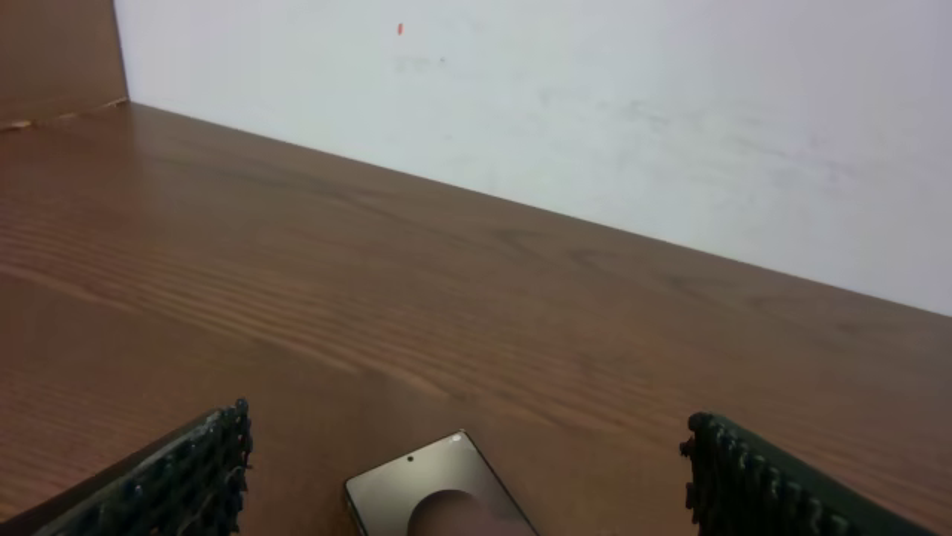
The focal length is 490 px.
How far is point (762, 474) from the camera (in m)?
0.072
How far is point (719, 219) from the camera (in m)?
0.597
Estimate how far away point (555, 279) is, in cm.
48.1
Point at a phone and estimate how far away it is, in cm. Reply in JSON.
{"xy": [435, 493], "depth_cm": 25.2}
